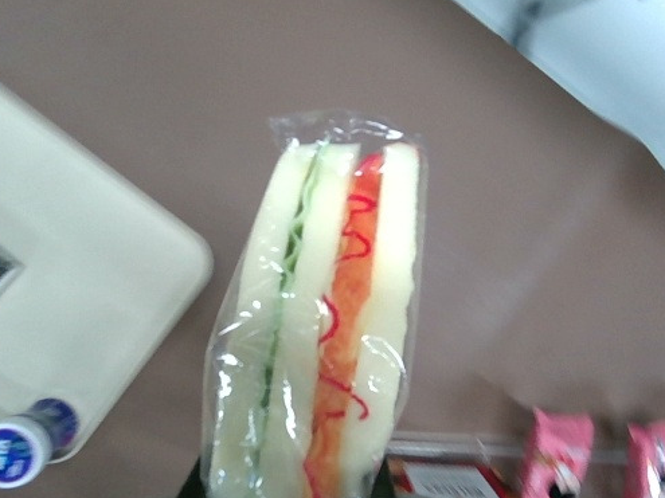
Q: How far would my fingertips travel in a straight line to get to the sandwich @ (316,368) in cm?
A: About 3.7 centimetres
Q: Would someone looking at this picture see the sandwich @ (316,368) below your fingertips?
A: No
